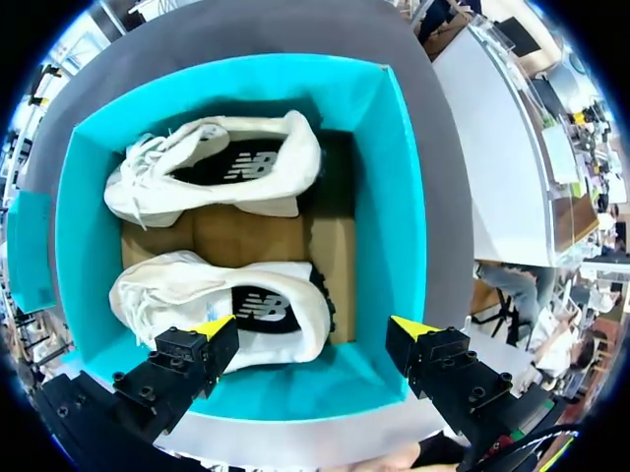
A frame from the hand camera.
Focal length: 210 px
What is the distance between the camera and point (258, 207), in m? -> 0.230 m or so.
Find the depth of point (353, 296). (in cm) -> 26.3 cm.
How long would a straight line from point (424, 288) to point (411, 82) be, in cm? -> roughly 39.0 cm
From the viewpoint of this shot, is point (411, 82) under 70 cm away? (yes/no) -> Yes
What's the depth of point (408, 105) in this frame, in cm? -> It's about 28.0 cm away.
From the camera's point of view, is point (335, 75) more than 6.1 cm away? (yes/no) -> Yes
